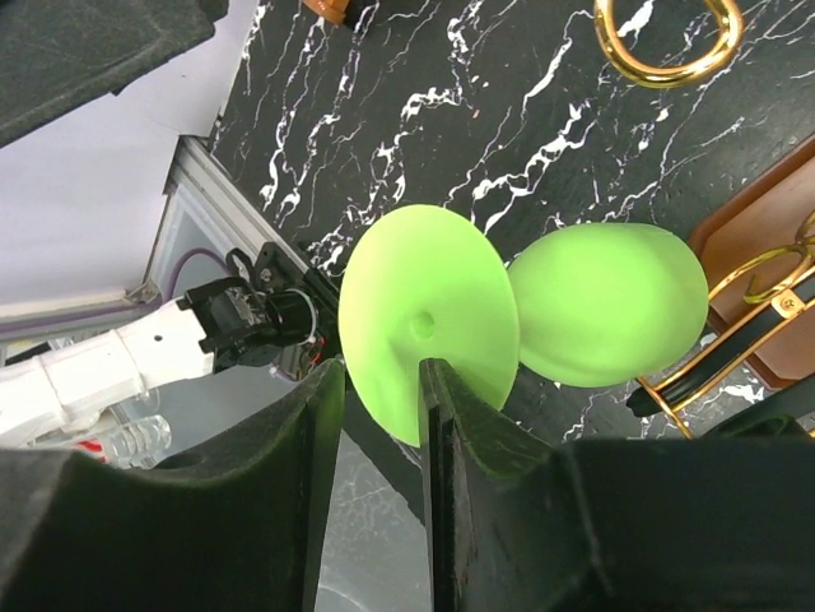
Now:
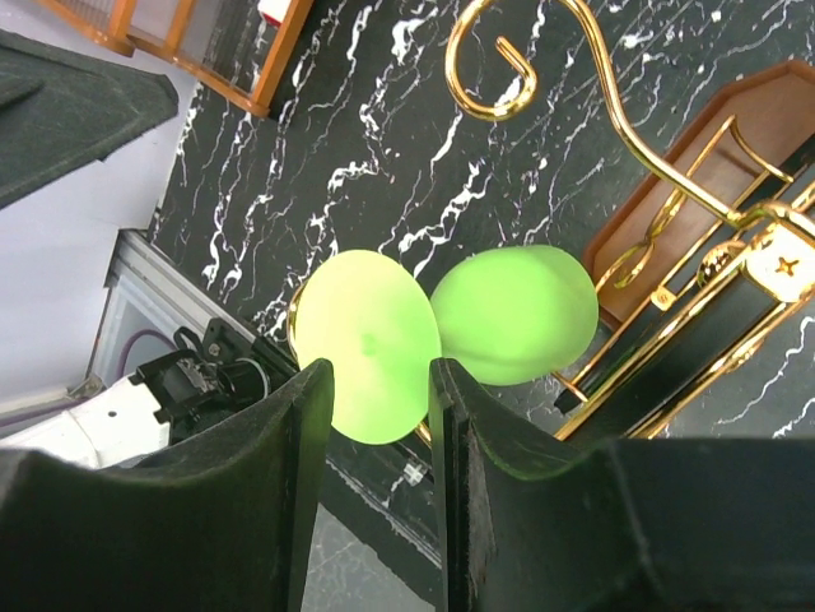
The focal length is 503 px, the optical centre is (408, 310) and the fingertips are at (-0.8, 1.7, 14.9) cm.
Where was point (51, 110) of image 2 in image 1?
[43, 20]
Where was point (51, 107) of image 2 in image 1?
[42, 16]
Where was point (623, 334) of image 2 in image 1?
[728, 340]
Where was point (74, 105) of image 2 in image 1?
[73, 15]
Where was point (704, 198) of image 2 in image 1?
out of view
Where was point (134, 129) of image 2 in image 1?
[154, 53]
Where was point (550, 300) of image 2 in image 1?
[653, 298]
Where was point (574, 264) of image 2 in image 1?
[692, 258]
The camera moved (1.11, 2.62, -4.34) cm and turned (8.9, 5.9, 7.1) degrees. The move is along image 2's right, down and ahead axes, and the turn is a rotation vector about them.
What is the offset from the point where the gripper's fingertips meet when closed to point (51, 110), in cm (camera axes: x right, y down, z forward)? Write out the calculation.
Same point in image 1: (43, 20)
Lens distortion: small
Corrected for the turn = (43, 20) rotated by (-8.9, -5.9, -7.1) degrees = (-43, 146)
Disparity in x = -43 - 51 = -94 px
Pixels from centre = -43 - 408 = -451 px
Depth = (focal length * move right - pixels from centre * move ahead) / disparity = (503 * 1.11 - (-451) * (-4.34)) / (-94) = (558.33 - 1957.34) / (-94) = -1399.01 / (-94) = 14.9 cm
Right of the camera = (x - centre x) * depth / focal length = (51 - 408) * 14.9 / 503 = -10.6 cm
Down from the camera = (y - centre y) * depth / focal length = (110 - 310) * 14.9 / 503 = -5.9 cm
Offset = (right, down, depth) - fingertips = (-10.6, -5.9, 14.9) - (-0.8, 1.7, 14.9) = (-9.8, -7.6, 0.0) cm
Between the fingers? no
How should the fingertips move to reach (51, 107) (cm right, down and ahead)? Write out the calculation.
Same point in image 1: (42, 16)
Lens distortion: small
Corrected for the turn = (42, 16) rotated by (-8.9, -5.9, -7.1) degrees = (-44, 142)
Disparity in x = -44 - 51 = -95 px
Pixels from centre = -44 - 408 = -452 px
Depth = (focal length * move right - pixels from centre * move ahead) / disparity = (503 * 1.11 - (-452) * (-4.34)) / (-95) = (558.33 - 1961.68) / (-95) = -1403.35 / (-95) = 14.8 cm
Right of the camera ~ -10.7 cm
Down from the camera ~ -6.0 cm
Offset = (right, down, depth) - fingertips = (-10.7, -6.0, 14.8) - (-0.8, 1.7, 14.9) = (-9.9, -7.7, -0.1) cm
Between the fingers? no
